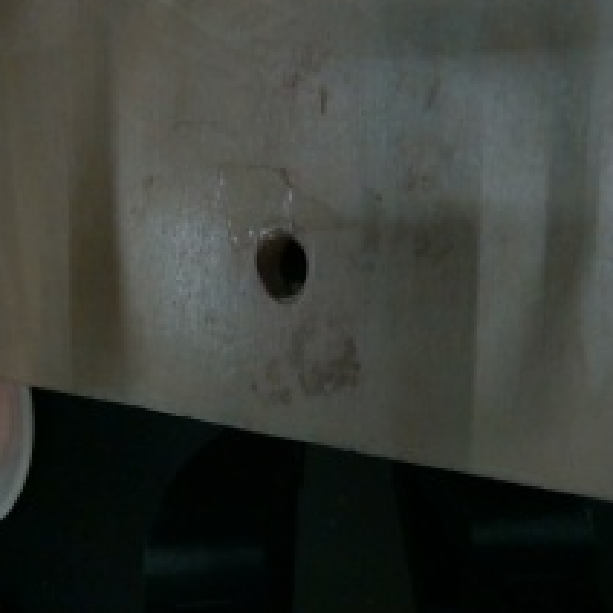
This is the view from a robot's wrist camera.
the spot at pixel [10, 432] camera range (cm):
22.5
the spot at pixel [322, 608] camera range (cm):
18.4
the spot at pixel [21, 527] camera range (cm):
23.5
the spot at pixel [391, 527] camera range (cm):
17.2
